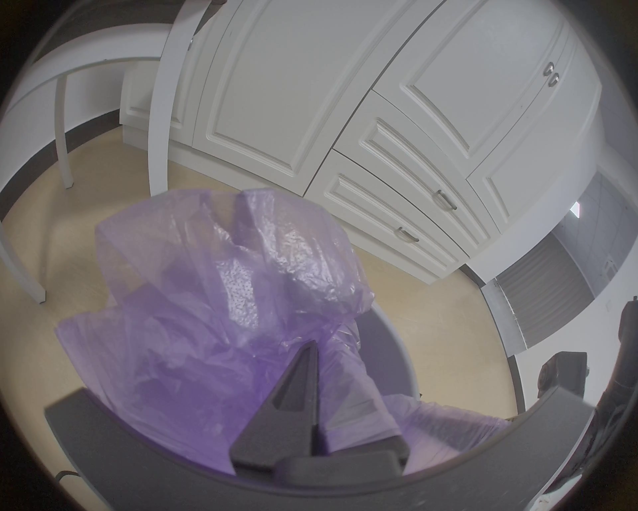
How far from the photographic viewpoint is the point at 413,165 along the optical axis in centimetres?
42.3

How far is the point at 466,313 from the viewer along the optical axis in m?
0.949

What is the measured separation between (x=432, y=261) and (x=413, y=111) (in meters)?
0.605

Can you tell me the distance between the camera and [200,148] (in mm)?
416

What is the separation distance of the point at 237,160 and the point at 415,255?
0.750 meters

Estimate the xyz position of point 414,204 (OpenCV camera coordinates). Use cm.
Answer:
(31.5, -17.2, 51.2)

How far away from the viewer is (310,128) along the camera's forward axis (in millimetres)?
384

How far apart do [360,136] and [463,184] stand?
37.4cm

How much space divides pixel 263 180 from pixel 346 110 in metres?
0.315

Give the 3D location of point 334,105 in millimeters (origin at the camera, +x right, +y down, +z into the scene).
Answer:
(39, -370, 337)

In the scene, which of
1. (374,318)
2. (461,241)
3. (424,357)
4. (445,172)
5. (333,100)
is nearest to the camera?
(374,318)

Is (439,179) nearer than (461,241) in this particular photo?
Yes

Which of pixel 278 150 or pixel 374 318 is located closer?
pixel 374 318

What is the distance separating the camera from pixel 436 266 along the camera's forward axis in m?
0.716

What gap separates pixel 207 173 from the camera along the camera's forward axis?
48.9 centimetres

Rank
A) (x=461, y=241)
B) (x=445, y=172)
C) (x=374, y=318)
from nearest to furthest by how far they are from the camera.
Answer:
(x=374, y=318), (x=445, y=172), (x=461, y=241)

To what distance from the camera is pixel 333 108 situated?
343 millimetres

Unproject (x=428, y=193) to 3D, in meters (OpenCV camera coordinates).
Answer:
(0.352, -0.201, 0.476)

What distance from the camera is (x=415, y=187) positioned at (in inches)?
18.43

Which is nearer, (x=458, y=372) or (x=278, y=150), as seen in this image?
(x=278, y=150)

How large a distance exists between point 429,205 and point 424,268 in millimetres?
352

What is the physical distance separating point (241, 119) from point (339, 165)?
0.304 meters

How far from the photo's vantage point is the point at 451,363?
0.544 meters
